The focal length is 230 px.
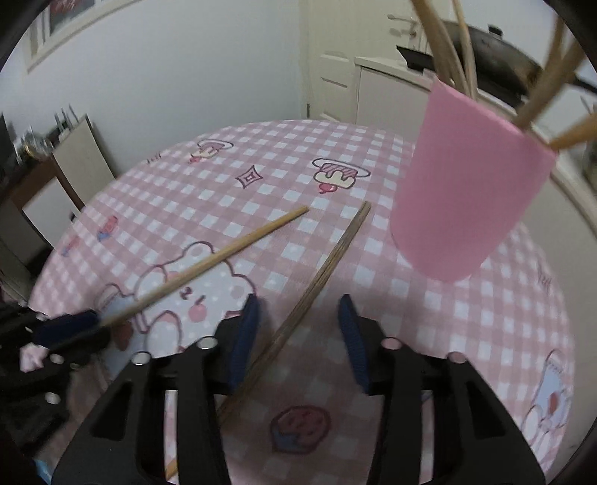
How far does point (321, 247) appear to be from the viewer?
0.493ft

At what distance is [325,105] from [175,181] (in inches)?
53.61

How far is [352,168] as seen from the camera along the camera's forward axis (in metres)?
0.202

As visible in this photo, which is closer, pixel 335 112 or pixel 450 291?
pixel 450 291

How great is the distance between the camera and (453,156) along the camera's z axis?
8.0 centimetres

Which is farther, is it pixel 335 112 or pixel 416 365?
pixel 335 112

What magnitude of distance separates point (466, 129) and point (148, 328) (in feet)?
0.648

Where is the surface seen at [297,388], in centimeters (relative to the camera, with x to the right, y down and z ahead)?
(0.0, 7.2, 9.9)

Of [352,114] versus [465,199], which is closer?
[465,199]

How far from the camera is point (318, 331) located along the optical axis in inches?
4.62

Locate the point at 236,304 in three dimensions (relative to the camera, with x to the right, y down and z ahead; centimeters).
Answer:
(-3.5, 3.6, 12.8)

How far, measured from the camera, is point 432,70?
0.929ft

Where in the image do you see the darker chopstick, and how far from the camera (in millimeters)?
(317, 287), 133 millimeters

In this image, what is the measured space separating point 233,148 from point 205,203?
9.0 cm

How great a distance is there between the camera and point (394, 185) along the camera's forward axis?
187 millimetres

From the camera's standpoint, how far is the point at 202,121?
4.016 ft

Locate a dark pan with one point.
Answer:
(496, 63)

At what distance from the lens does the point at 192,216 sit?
6.80 inches

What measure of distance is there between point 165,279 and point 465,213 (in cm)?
18.2
